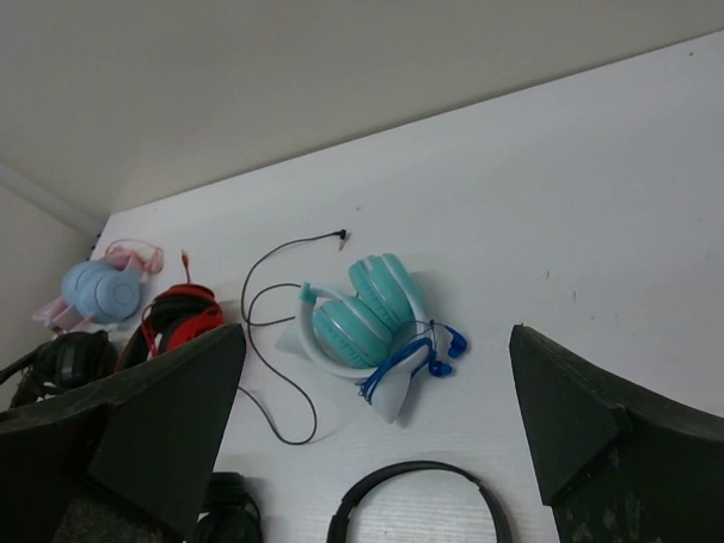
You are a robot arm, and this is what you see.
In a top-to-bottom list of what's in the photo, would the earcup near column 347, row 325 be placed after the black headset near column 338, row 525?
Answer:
No.
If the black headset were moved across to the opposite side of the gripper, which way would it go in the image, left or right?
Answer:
Right.
